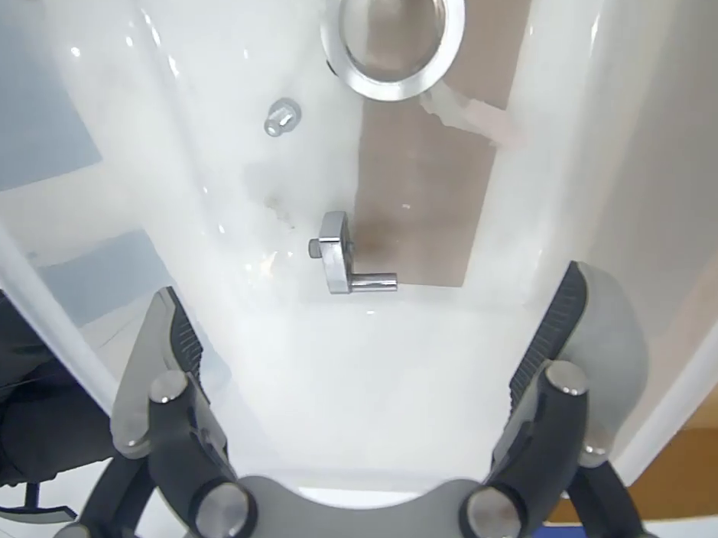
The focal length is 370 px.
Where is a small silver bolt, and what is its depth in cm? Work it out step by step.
Position in the image: (285, 114)
Endpoints: (266, 133), (296, 102)
Apparent size = √((296 - 266)² + (133 - 102)²) = 43 px
Real size ≈ 1.8 cm
Depth = focal length × real size / apparent size = 370 × 1.8 / 43 = 15.5 cm
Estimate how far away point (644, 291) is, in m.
0.142
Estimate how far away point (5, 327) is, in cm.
59.8
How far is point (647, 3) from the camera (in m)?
0.125
